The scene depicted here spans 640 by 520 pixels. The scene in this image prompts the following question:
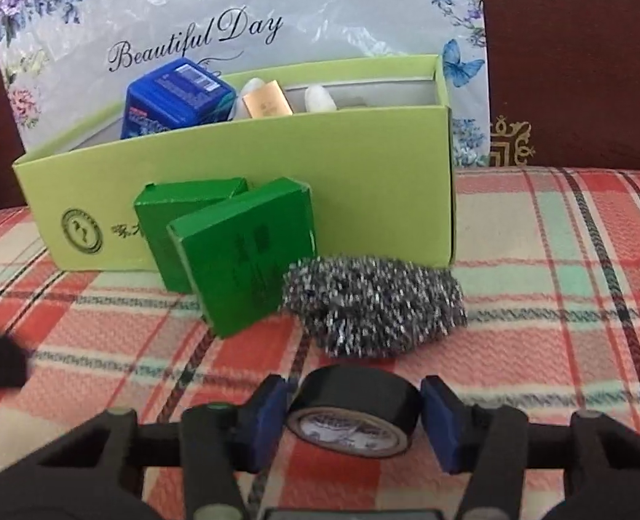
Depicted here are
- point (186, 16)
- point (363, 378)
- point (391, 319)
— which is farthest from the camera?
point (186, 16)

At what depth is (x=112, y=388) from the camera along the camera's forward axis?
0.20 metres

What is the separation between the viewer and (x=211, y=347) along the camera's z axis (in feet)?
0.71

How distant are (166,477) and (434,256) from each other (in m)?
0.17

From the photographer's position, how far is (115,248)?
276 millimetres

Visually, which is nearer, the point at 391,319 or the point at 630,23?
the point at 391,319

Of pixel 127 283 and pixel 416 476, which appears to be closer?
pixel 416 476

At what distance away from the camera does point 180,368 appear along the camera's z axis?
0.20 meters

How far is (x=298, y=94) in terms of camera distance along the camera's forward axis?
34.9 centimetres

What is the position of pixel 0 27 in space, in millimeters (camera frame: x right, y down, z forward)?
(-357, -258, 363)

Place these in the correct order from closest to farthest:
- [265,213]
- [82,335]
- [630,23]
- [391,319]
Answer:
[391,319], [265,213], [82,335], [630,23]

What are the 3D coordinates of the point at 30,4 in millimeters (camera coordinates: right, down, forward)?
(-304, -264, 347)

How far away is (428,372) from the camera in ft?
0.60

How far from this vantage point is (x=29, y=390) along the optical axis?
0.670ft

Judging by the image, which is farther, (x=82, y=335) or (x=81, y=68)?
(x=81, y=68)

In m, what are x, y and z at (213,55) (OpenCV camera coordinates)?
(-0.092, -0.173, 0.352)

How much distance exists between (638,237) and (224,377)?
0.808ft

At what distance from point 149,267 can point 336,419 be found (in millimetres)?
194

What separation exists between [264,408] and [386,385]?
37mm

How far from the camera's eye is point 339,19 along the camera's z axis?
12.52 inches

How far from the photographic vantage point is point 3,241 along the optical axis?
38.1 cm

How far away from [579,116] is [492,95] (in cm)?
7.5

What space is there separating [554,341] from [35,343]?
0.932 feet
